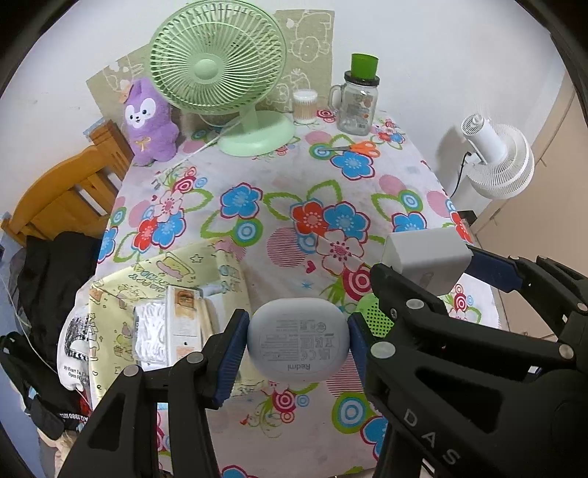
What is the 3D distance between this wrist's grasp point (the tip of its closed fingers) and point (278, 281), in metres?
0.170

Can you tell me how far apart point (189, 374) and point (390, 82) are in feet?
2.265

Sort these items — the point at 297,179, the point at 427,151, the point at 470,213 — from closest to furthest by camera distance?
1. the point at 297,179
2. the point at 427,151
3. the point at 470,213

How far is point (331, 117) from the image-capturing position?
47.5 centimetres

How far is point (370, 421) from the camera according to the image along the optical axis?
21.1cm

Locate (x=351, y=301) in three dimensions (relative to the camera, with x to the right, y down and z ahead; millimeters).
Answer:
(72, 58, 283)

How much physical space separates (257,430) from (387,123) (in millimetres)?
667

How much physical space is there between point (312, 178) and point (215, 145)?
0.822 feet

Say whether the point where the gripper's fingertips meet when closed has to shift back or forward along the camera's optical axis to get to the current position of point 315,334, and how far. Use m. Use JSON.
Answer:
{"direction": "back", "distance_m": 0.028}

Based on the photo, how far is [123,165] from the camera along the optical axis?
45.0cm

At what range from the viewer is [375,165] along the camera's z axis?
393 millimetres

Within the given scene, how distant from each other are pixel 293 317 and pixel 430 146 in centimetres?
84.7

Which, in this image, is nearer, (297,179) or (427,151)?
(297,179)

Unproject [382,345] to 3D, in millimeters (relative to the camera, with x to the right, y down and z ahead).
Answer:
(26, 27, 61)

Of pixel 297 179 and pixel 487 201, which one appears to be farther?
pixel 487 201

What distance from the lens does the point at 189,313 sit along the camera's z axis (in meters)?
0.247

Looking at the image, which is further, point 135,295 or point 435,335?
point 135,295

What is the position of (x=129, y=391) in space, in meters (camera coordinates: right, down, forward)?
(-0.056, 0.045, 0.049)

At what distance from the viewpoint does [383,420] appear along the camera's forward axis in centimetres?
21.0

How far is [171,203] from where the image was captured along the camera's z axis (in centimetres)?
36.9

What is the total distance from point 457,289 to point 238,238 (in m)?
0.347

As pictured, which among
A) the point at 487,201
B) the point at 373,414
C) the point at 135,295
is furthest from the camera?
the point at 487,201

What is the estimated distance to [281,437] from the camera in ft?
0.684

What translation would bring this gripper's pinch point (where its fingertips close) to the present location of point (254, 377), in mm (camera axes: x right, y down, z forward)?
(-34, 64, 33)

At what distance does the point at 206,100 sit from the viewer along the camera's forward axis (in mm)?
265

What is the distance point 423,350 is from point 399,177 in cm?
39.9

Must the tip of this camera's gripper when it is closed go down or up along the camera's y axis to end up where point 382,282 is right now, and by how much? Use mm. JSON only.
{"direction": "up", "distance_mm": 22}
